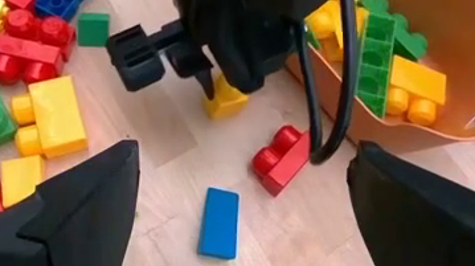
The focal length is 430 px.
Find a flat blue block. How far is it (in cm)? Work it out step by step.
Position in the image: (216, 220)
Endpoints: (217, 258), (220, 188)
Span in pixels = sqrt((220 - 217)**2 + (258 - 188)**2) = 70 px
Actual span ~ 5.9 cm
Depth = focal length * actual span / span in pixels = 430 * 5.9 / 70 = 36.2 cm
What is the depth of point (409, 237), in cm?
7.9
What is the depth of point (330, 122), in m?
0.458
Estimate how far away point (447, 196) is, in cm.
7.5
